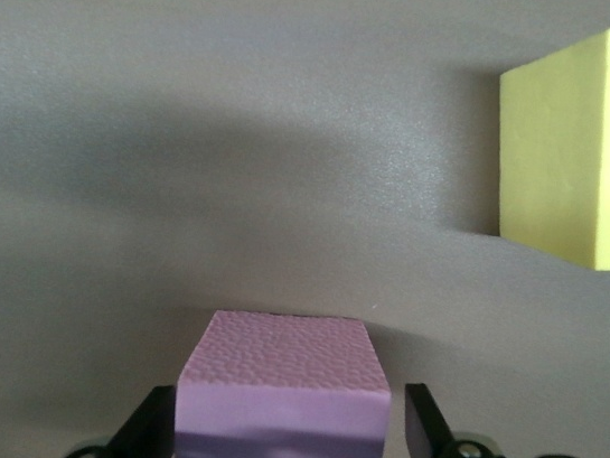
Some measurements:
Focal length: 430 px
Q1. What's the depth to the surface at column 11, row 447? Answer in cm. Just the number.
A1. 18.1

Q2. what is distance of the surface at column 280, row 380 to the camera
Answer in cm. Just the number.
A2. 12.1

Q3. whether the pale pink block @ column 281, row 388 is farther from the viewer than the surface at column 278, row 211
A3. no

Q4. Please tell me the depth of the surface at column 368, row 330 as seen from the camera. Answer in cm. Just the number.
A4. 17.6

Q5. How far are the surface at column 11, row 447 and the pale pink block @ column 281, row 388 from each other? Answer in cm. Just the number.
A5. 14.0

Q6. does the surface at column 170, row 99 exceed 24 cm in distance from the camera
A6. no

Q7. Give the 3D distance separating the surface at column 544, row 354 and the surface at column 280, row 380. Answer in cm. Just the number.
A7. 12.4

